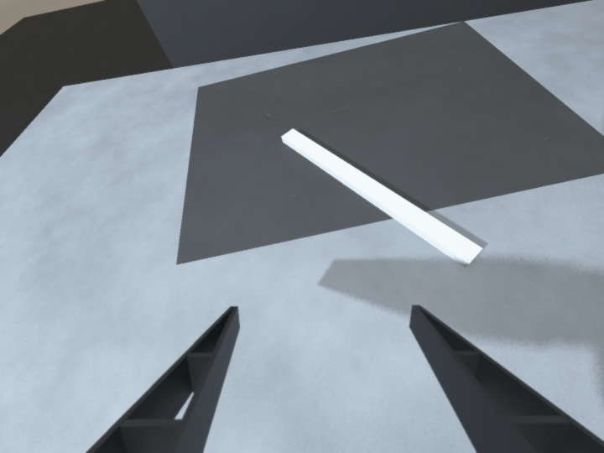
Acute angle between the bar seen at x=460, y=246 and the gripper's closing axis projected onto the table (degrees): 49
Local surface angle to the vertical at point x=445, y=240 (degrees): 89
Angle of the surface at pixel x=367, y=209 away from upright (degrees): 90
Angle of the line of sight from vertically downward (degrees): 34
